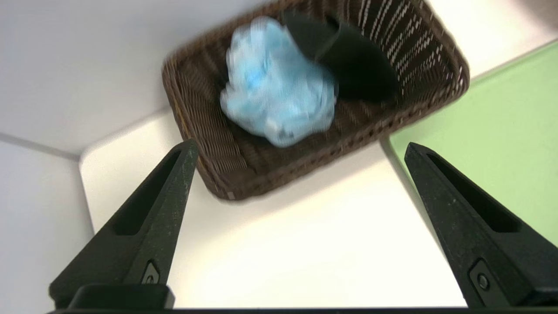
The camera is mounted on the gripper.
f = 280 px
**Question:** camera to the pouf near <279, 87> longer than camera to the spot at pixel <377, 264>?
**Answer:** No.

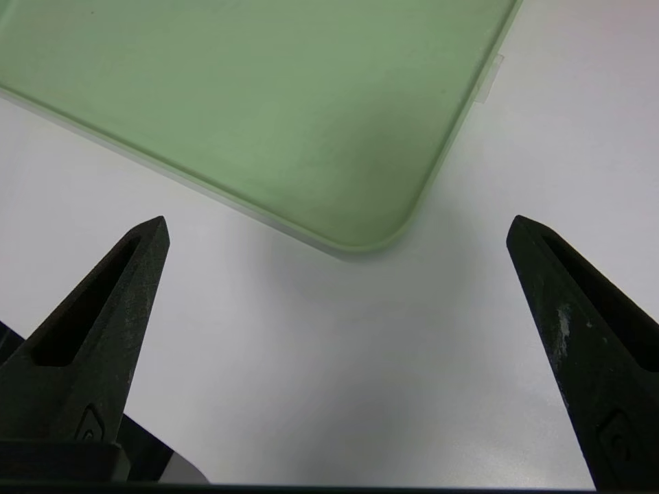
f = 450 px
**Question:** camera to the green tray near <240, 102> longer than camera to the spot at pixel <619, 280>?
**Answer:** Yes.

